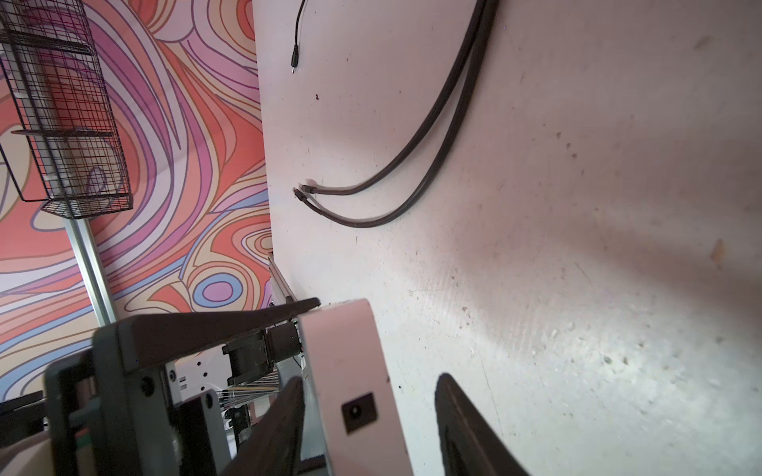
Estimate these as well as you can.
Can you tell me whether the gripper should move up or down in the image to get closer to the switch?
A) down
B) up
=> B)
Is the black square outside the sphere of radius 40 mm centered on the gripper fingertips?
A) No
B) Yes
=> A)
